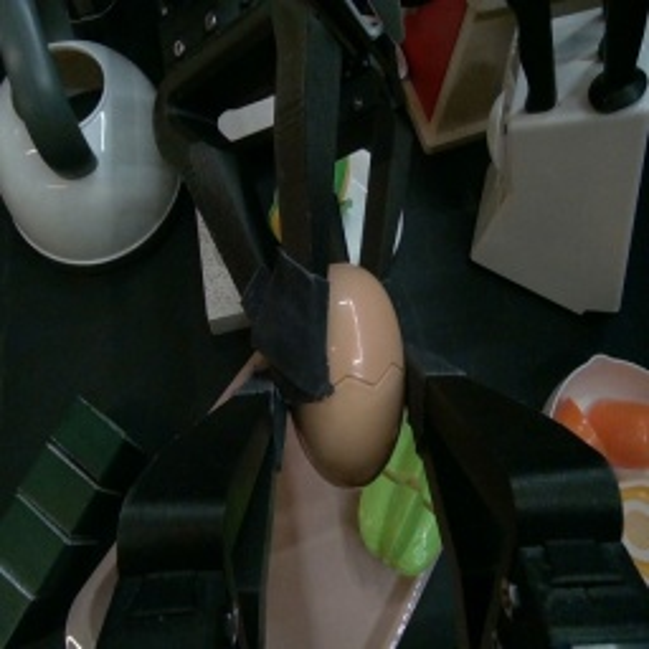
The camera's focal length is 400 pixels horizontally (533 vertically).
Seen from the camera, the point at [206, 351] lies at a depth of 271mm.
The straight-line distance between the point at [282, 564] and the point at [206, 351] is 114mm.
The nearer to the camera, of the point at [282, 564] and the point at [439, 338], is the point at [282, 564].
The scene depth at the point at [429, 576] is 245mm.
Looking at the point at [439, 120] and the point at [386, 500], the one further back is the point at [439, 120].
